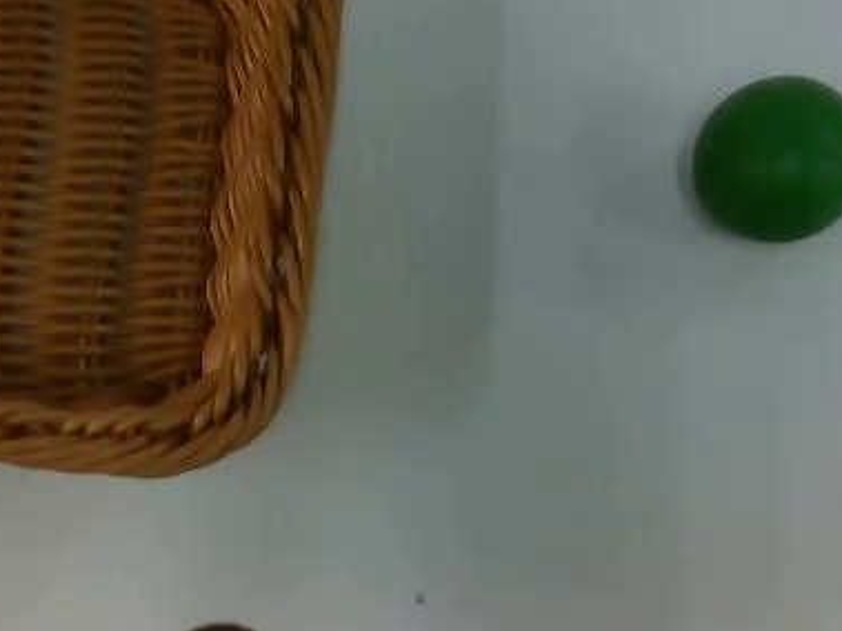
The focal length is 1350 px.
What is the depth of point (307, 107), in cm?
32.8
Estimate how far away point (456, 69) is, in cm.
39.8
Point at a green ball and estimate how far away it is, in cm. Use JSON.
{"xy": [783, 156], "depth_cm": 34.3}
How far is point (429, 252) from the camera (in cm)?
38.0
